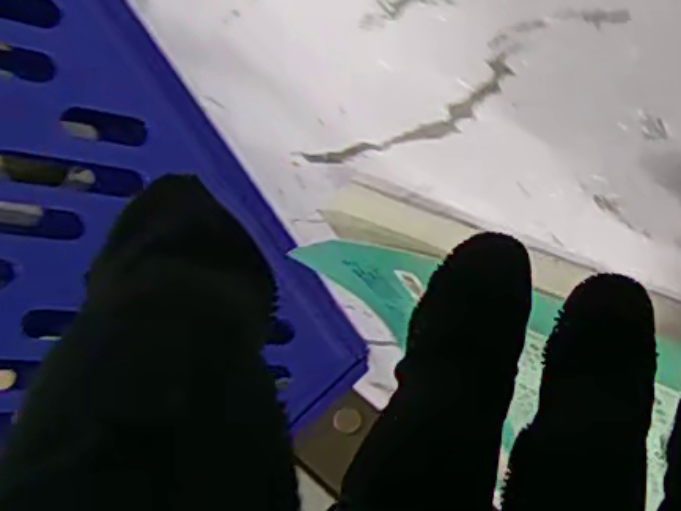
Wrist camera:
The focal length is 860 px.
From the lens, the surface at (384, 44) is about 197 millimetres away.
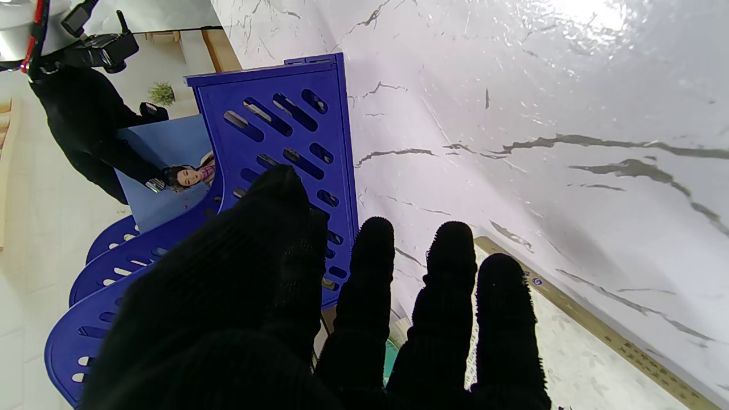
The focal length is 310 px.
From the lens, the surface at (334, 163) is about 304 millimetres away.
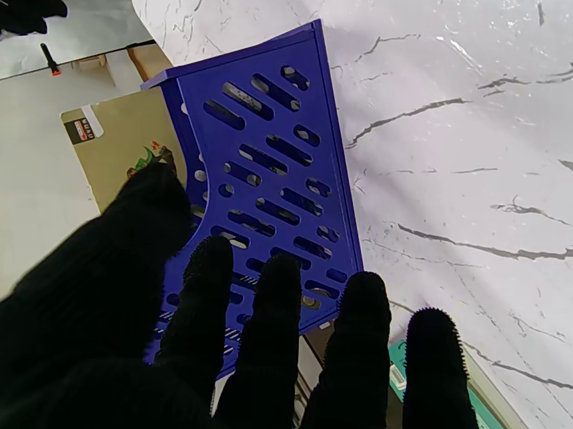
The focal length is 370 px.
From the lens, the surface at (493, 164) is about 207 millimetres away.
